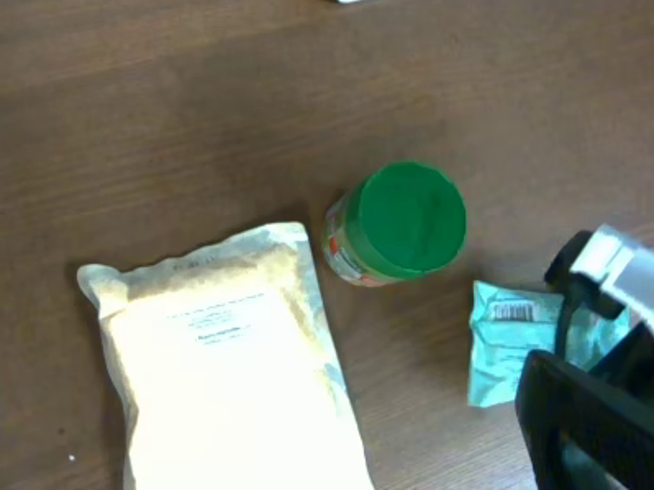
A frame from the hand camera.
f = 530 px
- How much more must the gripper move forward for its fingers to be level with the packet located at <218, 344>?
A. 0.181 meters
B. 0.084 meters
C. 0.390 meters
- A. 0.181 meters
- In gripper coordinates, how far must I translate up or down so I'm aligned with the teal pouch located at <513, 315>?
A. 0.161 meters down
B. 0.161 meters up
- A. 0.161 meters down
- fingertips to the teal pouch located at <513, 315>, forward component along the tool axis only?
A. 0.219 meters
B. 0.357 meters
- A. 0.219 meters
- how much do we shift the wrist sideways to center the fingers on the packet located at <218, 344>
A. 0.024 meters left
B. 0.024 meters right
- A. 0.024 meters left
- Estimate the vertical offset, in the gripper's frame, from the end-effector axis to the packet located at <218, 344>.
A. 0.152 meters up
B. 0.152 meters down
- B. 0.152 meters down
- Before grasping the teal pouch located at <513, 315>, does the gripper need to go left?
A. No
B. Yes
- A. No
